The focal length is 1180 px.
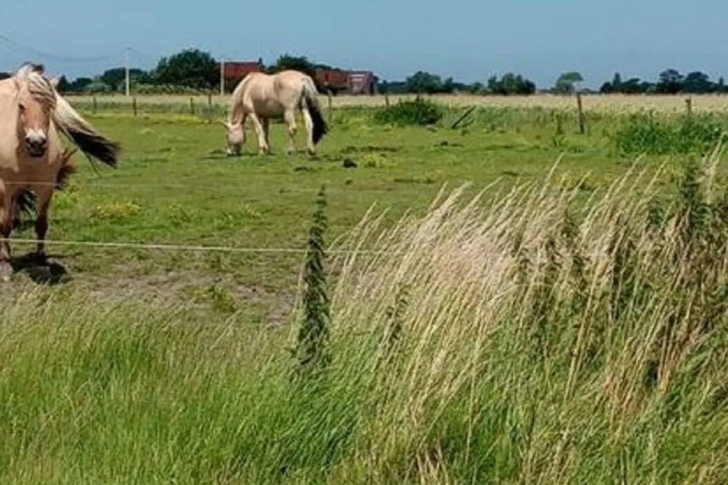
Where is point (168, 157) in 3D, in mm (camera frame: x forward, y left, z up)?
(22838, 3797, 1657)

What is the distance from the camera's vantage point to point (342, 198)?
15.0m

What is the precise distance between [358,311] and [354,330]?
153 mm

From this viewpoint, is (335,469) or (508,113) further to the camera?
(508,113)

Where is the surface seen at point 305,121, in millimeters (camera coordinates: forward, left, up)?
(24791, 1227, 2545)

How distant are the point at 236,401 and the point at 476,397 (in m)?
1.00

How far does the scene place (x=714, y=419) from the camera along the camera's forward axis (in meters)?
4.89

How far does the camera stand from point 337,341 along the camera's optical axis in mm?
5284

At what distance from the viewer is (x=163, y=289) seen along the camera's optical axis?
9.44 m

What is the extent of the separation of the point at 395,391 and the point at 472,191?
34.3 ft

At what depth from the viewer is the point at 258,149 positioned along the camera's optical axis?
25.4 meters

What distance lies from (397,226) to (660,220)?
4.34 feet

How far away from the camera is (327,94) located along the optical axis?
149 ft

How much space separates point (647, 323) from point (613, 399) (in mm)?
433

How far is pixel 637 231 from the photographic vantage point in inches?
216

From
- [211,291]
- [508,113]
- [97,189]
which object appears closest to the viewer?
[211,291]

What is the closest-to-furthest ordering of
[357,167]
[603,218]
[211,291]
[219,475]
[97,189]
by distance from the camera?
[219,475] < [603,218] < [211,291] < [97,189] < [357,167]

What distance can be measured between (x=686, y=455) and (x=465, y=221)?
165 centimetres

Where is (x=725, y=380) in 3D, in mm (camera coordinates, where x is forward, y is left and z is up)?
(5042, -1537, -585)

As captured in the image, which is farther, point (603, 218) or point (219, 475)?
point (603, 218)

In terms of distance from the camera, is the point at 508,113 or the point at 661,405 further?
the point at 508,113

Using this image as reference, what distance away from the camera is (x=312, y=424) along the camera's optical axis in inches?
190

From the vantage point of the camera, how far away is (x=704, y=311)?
206 inches
